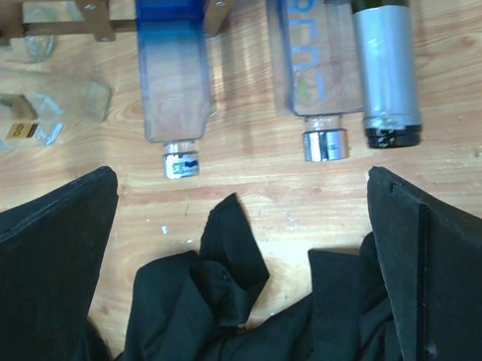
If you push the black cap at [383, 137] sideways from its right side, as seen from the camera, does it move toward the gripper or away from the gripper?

toward the gripper

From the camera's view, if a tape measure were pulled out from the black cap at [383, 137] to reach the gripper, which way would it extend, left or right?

left

